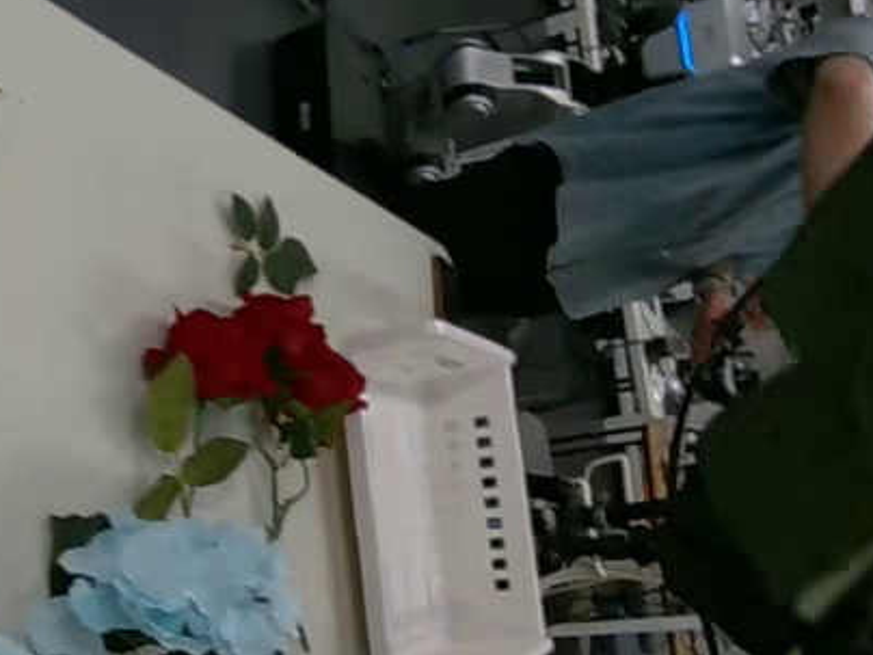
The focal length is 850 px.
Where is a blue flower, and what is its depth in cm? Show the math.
Position in the image: (232, 593)
Edge pixels: (41, 605), (286, 578)
Apparent size = √((286 - 41)² + (605 - 578)²) = 246 px
True size ≈ 15.0 cm
Depth = focal length · true size / apparent size = 850 · 15.0 / 246 = 51.8 cm
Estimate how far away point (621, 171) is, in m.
1.459
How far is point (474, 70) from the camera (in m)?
2.115
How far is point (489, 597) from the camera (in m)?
1.027
